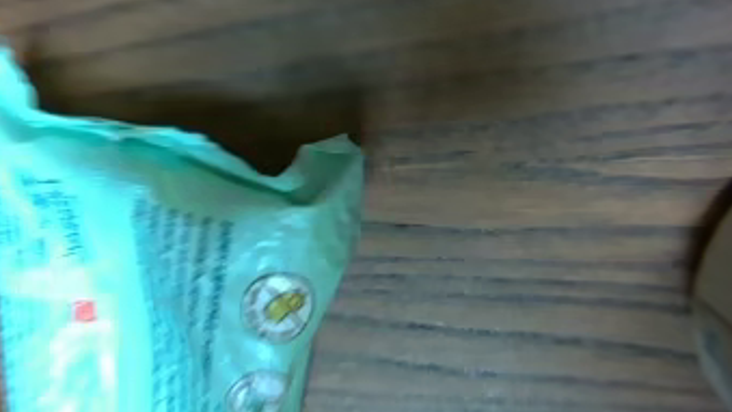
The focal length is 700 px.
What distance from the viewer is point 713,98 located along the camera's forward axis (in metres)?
0.13

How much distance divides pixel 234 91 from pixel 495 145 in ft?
0.17

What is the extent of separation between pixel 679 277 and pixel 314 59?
8.2 cm

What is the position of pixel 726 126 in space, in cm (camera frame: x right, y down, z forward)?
(6.2, -1.4, 13.5)

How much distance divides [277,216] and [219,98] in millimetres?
38

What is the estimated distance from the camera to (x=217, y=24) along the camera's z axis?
136mm

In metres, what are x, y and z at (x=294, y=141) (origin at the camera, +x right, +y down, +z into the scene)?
(-0.015, -0.013, 0.142)

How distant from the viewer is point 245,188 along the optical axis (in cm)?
11.7

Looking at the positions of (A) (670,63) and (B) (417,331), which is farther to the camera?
(B) (417,331)

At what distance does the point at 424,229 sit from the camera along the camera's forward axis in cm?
14.6

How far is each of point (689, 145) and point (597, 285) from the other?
0.03 m

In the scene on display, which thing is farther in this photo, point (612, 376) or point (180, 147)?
point (612, 376)

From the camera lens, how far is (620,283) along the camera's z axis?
0.478ft

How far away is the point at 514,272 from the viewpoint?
5.78 inches

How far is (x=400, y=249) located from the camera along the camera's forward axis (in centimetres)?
14.7

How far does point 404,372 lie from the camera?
15.6cm

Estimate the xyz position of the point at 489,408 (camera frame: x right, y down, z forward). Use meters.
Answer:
(0.026, 0.044, 0.157)

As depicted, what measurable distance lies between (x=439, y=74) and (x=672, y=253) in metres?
0.06

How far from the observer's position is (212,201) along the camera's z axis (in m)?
0.12
